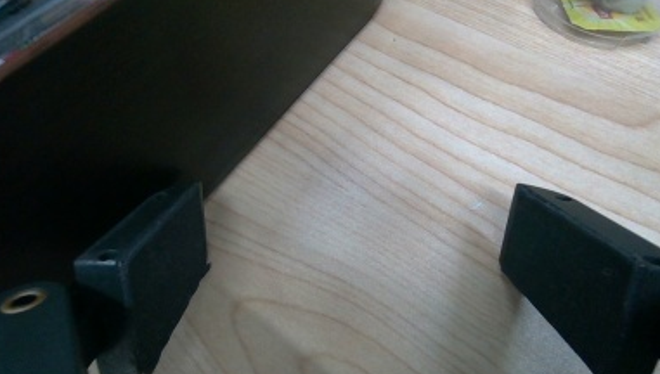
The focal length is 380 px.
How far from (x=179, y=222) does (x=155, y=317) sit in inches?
0.68

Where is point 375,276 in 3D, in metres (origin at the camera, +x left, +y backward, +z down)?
(-0.012, -0.099, 0.023)

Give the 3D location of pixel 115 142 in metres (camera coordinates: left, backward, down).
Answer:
(0.039, -0.067, -0.008)

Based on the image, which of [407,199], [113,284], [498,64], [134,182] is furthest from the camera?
[498,64]

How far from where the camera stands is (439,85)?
131 millimetres

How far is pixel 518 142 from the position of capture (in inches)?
4.73

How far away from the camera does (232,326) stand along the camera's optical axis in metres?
0.092

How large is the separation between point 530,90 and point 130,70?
0.405ft

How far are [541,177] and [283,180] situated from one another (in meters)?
0.077

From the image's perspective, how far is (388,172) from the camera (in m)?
0.114

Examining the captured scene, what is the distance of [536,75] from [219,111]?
0.362 feet

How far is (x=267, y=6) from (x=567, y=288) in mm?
87

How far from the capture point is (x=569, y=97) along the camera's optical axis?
0.425 ft

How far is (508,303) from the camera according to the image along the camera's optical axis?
0.097 metres

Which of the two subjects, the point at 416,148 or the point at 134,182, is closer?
the point at 134,182

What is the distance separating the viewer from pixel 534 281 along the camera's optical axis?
8.1 centimetres

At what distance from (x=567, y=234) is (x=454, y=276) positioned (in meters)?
0.033

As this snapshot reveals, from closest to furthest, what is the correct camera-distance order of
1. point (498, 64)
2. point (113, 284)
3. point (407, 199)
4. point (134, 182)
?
point (113, 284), point (134, 182), point (407, 199), point (498, 64)

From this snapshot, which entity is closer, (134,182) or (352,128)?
(134,182)

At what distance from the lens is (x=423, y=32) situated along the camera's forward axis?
0.472 ft

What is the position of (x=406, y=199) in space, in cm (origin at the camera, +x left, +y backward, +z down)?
(-2.2, -11.0, 0.4)

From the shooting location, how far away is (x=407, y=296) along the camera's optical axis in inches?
3.81

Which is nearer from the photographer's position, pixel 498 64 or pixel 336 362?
pixel 336 362
